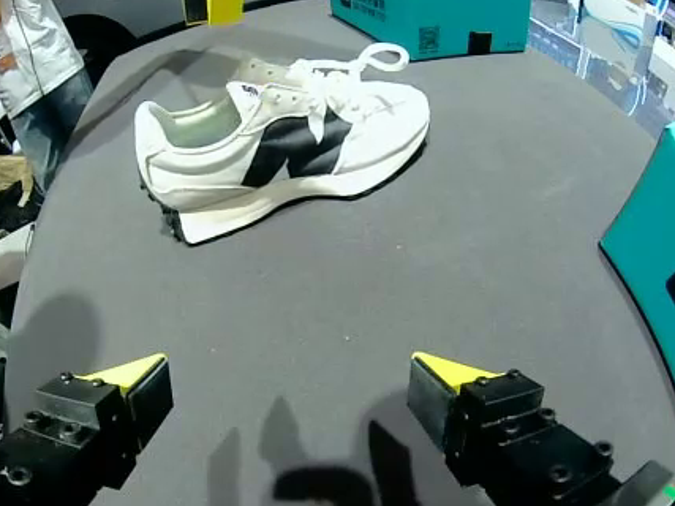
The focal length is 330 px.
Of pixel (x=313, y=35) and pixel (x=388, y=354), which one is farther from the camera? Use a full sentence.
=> Comparing pixel (x=388, y=354) with pixel (x=313, y=35), the object at greater depth is pixel (x=313, y=35).
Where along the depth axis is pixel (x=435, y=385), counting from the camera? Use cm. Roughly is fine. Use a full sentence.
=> Pixel (x=435, y=385) is at a depth of 10 cm.
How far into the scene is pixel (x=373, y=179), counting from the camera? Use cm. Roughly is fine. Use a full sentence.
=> The estimated depth of pixel (x=373, y=179) from the camera is 30 cm.
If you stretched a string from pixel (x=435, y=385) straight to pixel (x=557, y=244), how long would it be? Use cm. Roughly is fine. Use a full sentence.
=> As the crow flies, pixel (x=435, y=385) to pixel (x=557, y=244) is 25 cm.
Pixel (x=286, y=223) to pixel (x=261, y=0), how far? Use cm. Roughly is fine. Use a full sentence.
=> The estimated distance from pixel (x=261, y=0) to pixel (x=286, y=223) is 255 cm.
